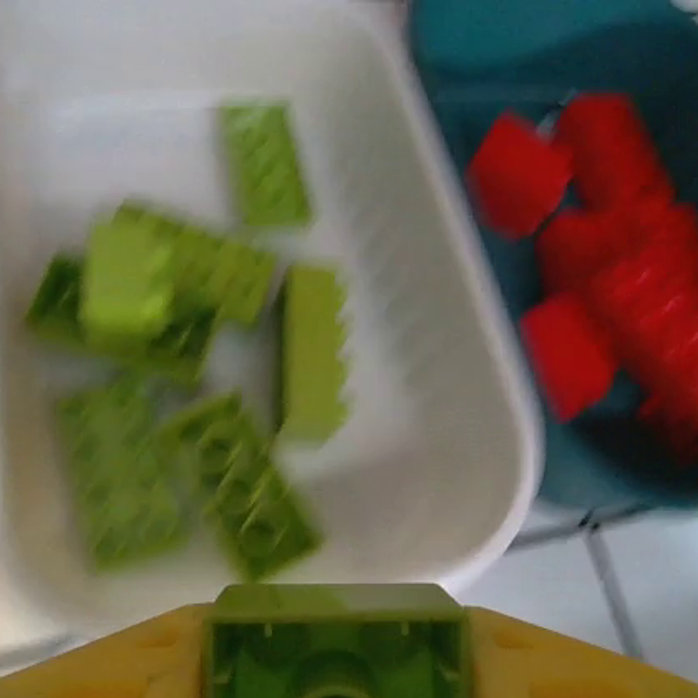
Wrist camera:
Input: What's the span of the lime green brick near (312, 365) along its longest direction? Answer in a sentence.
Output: Judging from the image, the lime green brick near (312, 365) is about 6.6 centimetres long.
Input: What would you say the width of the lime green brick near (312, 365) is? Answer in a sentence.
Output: The physical width of the lime green brick near (312, 365) comes out to 2.2 centimetres.
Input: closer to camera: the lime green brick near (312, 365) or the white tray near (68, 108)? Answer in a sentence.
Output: Of the two, the lime green brick near (312, 365) and the white tray near (68, 108), the one nearest the camera is the lime green brick.
